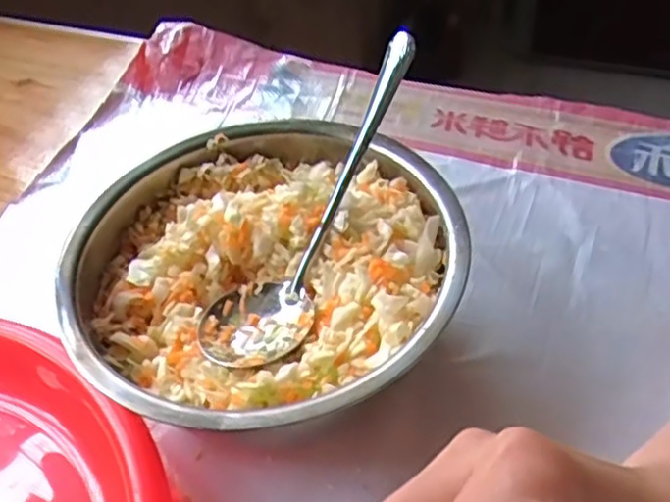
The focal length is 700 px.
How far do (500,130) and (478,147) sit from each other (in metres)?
0.024

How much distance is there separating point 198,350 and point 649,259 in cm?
25.6

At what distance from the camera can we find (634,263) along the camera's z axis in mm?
392

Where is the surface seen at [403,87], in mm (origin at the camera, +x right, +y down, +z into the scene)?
(51, -121, 515)

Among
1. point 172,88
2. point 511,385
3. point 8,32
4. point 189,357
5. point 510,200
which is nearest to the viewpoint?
point 189,357

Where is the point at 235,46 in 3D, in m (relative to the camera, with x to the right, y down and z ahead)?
(-0.080, -0.166, 0.567)

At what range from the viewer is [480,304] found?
37.3 cm

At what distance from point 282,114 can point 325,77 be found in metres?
0.048

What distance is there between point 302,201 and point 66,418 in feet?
0.509

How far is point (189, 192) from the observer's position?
384mm

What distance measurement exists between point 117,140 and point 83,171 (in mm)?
39

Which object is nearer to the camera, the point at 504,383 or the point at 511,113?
the point at 504,383

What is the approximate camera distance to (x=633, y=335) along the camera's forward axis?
1.167 ft

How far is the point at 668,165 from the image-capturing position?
444mm

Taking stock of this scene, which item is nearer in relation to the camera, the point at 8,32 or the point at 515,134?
the point at 515,134

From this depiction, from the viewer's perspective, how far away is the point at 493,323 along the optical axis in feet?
1.193

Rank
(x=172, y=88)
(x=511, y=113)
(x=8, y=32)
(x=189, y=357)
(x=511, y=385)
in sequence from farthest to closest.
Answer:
(x=8, y=32)
(x=172, y=88)
(x=511, y=113)
(x=511, y=385)
(x=189, y=357)

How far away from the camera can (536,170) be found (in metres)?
0.455

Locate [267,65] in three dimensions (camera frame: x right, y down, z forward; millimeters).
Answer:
(-54, -149, 559)

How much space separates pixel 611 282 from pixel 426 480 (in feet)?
0.706

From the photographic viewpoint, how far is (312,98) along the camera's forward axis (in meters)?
0.524

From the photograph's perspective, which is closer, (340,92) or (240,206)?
(240,206)

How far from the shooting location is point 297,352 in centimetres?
30.6
